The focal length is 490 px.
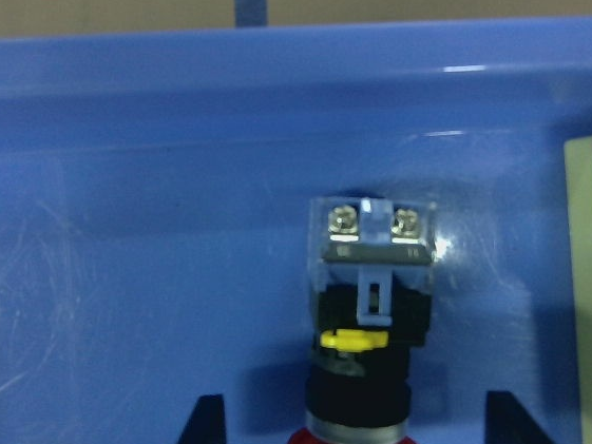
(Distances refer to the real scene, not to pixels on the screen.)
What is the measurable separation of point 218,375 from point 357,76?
0.099m

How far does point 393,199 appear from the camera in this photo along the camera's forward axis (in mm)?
155

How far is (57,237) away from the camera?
0.151 metres

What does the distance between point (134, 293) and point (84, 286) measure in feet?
0.049

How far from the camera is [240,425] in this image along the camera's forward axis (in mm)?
156

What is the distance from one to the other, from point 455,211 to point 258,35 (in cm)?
8.1

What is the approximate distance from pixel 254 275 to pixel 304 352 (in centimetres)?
3.0

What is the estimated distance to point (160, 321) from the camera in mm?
154

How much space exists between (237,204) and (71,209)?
1.96 inches

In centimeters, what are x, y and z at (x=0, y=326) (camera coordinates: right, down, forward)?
(-9.0, 3.2, 15.1)

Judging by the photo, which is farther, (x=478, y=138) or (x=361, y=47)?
(x=478, y=138)

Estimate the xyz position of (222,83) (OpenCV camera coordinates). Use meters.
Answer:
(-0.018, -0.034, 0.124)

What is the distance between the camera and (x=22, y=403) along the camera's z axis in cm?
15.2

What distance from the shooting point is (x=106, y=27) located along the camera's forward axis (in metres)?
0.151

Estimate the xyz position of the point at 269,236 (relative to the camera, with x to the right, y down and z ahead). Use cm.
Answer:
(-0.8, 0.5, 15.4)

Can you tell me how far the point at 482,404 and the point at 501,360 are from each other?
2.7cm

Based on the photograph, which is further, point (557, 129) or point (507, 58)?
point (557, 129)

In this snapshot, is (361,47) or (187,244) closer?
(361,47)

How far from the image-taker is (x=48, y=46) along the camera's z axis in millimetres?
121

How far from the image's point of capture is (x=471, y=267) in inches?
6.18

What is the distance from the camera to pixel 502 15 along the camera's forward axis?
157 mm
